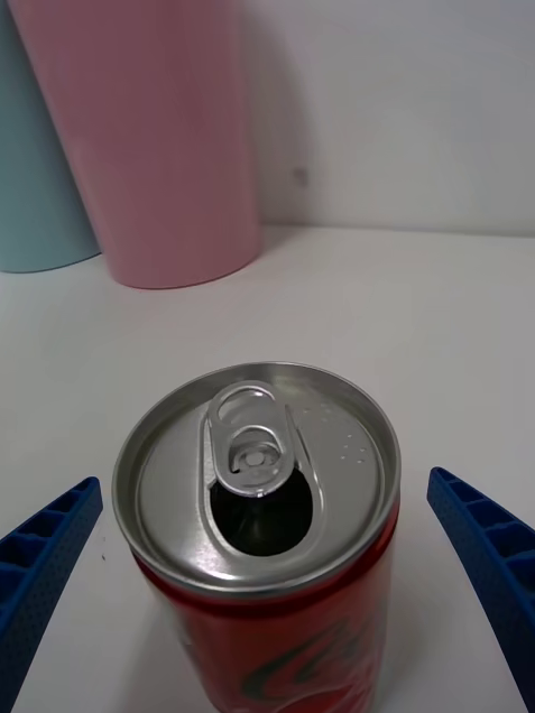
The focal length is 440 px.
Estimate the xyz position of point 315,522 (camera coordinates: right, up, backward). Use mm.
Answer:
(8, -27, -71)

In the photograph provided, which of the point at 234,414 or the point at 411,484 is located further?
the point at 411,484

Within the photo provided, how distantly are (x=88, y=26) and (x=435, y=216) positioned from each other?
0.311 meters

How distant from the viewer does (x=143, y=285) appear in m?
0.372

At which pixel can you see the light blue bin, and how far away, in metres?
(31, 167), 0.379 metres

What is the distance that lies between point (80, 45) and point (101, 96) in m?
0.029

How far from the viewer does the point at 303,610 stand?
6.5 centimetres

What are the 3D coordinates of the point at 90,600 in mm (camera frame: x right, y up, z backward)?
(-67, -92, -163)

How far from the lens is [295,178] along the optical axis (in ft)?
1.434

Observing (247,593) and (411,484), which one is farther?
(411,484)

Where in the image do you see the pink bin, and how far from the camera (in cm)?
(156, 145), 30.6 cm

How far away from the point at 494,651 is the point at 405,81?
0.388 meters

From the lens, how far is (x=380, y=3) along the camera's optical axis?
33.4cm

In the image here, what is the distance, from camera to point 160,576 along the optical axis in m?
0.067

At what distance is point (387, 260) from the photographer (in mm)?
371

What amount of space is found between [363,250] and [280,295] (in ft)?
0.338

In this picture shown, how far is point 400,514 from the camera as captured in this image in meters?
0.180

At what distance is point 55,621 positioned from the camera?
0.158 m

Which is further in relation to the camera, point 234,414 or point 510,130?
point 510,130
